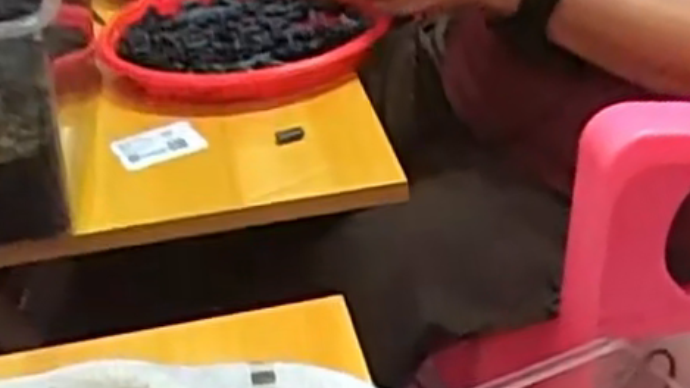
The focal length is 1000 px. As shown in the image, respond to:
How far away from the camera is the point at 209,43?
78.6cm

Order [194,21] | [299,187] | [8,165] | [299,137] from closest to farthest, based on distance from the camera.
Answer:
[8,165] < [299,187] < [299,137] < [194,21]

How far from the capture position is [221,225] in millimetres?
615

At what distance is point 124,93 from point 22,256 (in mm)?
200

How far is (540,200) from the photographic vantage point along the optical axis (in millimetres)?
789

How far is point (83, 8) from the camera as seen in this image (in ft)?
2.90

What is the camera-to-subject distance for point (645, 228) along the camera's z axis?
2.363ft

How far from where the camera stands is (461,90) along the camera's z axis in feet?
2.57

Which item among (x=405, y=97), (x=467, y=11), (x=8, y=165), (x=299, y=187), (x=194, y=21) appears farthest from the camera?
(x=405, y=97)

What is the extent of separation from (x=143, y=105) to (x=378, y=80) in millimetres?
257

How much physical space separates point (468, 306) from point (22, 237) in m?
0.35

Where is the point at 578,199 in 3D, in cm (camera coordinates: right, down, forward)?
(16.4, 0.3, 70.8)

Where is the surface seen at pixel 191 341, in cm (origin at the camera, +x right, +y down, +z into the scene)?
(-7.9, 7.6, 51.4)

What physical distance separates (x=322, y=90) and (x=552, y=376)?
0.864ft

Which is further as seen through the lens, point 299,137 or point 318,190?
point 299,137

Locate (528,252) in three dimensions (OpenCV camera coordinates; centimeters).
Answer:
(14.3, 4.5, 78.2)

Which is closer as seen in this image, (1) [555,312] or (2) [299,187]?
(2) [299,187]

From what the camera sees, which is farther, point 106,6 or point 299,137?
point 106,6

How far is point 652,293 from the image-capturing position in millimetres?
776

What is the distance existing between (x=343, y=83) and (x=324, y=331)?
0.27m

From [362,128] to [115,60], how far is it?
20.1cm

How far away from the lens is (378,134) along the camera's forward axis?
69.6cm

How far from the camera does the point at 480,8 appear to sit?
73.9 cm
